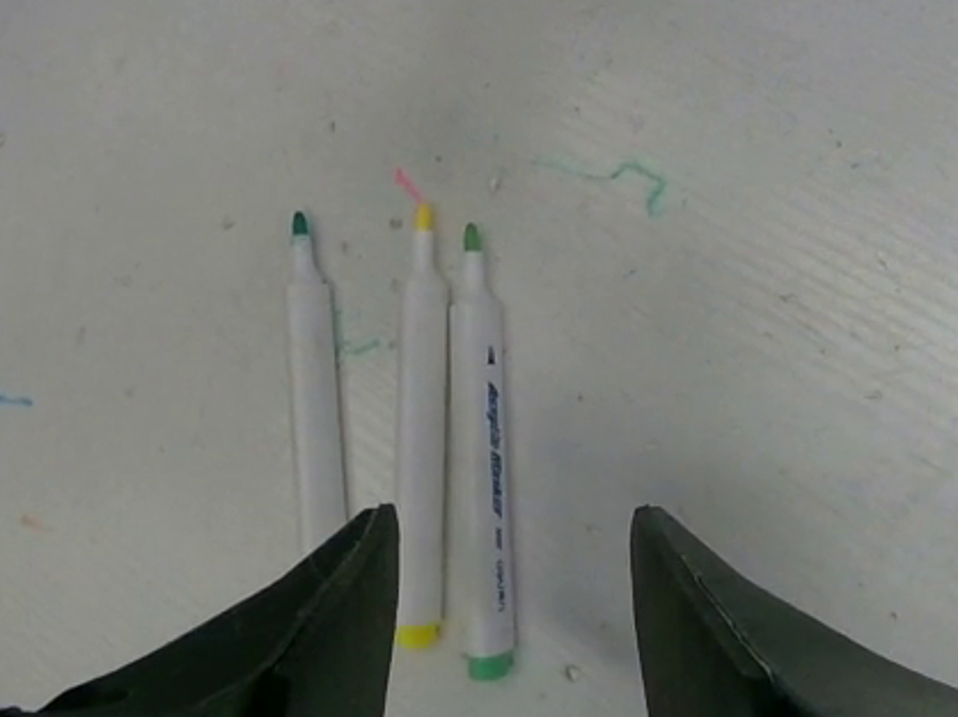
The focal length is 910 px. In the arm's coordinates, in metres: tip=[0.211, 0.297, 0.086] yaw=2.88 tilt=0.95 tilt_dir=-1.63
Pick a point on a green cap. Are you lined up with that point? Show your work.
Green cap: at (489, 667)
Going straight down, the gripper lands at: (599, 470)
Offset right in the picture ≈ -0.027 m
Offset up in the picture ≈ -0.049 m
Picture right, in the arm's axes = (cos(yaw), sin(yaw)) = (cos(2.88), sin(2.88)) = (-0.966, 0.259)
Picture up, in the arm's axes = (-sin(yaw), cos(yaw)) = (-0.259, -0.966)
Move = offset right · picture right + offset up · picture up = -0.027 · (-0.966, 0.259) + (-0.049) · (-0.259, -0.966) = (0.039, 0.040) m
New position = tip + move = (0.211, 0.297) + (0.039, 0.040) = (0.250, 0.337) m
Length of the move = √(0.039² + 0.040²) = 0.056 m
Lined up (within 0.02 m)? 0.056 ≥ 0.02, so no
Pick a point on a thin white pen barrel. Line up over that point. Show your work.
Thin white pen barrel: at (422, 310)
Going straight down, the gripper lands at: (599, 470)
Offset right in the picture ≈ -0.044 m
Offset up in the picture ≈ 0.040 m
Picture right, in the arm's axes = (cos(yaw), sin(yaw)) = (cos(2.88), sin(2.88)) = (-0.966, 0.259)
Picture up, in the arm's axes = (-sin(yaw), cos(yaw)) = (-0.259, -0.966)
Move = offset right · picture right + offset up · picture up = -0.044 · (-0.966, 0.259) + 0.040 · (-0.259, -0.966) = (0.032, -0.050) m
New position = tip + move = (0.211, 0.297) + (0.032, -0.050) = (0.243, 0.247) m
Length of the move = √(0.032² + (-0.050)²) = 0.059 m
Lined up before the move (within 0.02 m)? 0.059 ≥ 0.02, so no
